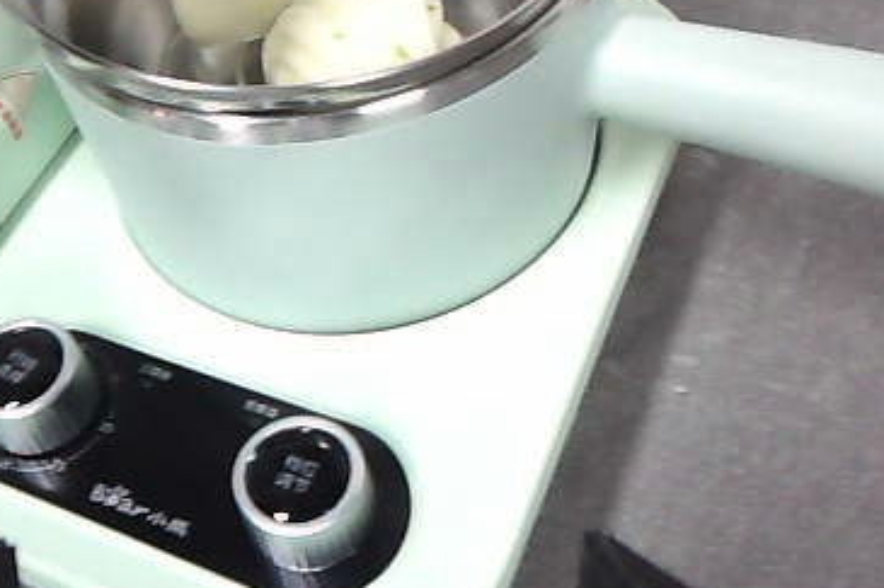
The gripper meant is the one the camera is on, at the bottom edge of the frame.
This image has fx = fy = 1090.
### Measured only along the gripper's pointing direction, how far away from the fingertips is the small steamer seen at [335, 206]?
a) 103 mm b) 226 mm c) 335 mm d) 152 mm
d

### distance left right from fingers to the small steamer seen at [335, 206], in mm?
right 10 mm

